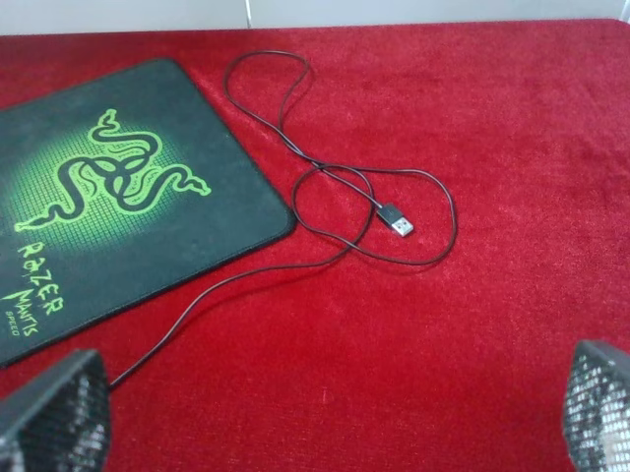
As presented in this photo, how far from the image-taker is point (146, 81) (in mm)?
594

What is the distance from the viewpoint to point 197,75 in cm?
60.3

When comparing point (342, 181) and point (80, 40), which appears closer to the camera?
point (342, 181)

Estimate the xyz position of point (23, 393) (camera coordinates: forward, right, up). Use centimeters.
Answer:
(9.7, -4.7, -2.5)

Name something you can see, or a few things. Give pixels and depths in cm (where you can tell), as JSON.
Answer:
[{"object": "USB plug", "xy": [398, 221], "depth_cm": 45.9}, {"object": "thin cable", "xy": [394, 171]}]

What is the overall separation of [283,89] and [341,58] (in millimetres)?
75

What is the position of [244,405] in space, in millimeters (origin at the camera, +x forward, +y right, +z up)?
(376, -43, -105)

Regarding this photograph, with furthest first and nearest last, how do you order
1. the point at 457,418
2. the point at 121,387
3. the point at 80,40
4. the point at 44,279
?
the point at 80,40 > the point at 44,279 > the point at 121,387 > the point at 457,418

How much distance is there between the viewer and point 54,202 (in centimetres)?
49.2

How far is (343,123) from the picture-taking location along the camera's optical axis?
54.4cm

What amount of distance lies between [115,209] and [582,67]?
1.488 ft

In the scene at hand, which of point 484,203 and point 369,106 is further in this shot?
point 369,106

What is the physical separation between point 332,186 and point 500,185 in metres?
0.137

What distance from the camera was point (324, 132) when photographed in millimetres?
538

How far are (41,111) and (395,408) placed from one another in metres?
0.433

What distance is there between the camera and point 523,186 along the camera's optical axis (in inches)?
18.97

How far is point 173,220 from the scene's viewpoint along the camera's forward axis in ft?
1.553

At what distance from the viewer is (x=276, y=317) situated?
41.5cm
